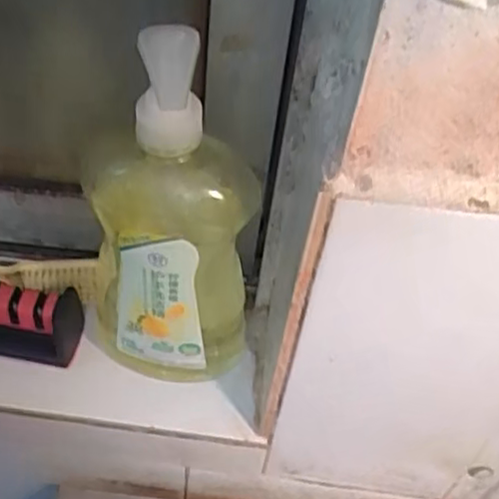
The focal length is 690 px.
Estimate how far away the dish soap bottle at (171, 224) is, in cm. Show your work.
Edges: (171, 25), (171, 379)
Physical size ≈ 22.7 cm
Size in pixels = 379 − 25 = 354 px
Depth = focal length × physical size ÷ size in pixels = 690 × 22.7 ÷ 354 = 44.2 cm
